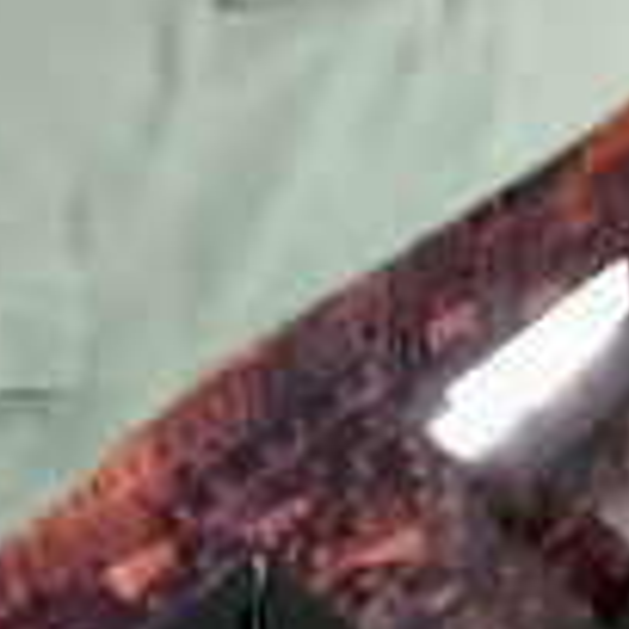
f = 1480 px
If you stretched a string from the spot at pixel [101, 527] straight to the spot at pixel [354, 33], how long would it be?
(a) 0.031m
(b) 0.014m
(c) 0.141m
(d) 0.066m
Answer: (c) 0.141m
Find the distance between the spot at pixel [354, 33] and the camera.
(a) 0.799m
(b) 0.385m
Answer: (b) 0.385m
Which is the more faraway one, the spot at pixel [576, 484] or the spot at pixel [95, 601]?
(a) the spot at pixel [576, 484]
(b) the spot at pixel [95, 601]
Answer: (a) the spot at pixel [576, 484]
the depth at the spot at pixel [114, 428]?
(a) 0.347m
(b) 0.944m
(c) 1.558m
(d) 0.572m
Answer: (a) 0.347m
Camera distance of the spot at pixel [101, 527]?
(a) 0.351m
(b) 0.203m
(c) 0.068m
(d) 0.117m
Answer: (a) 0.351m
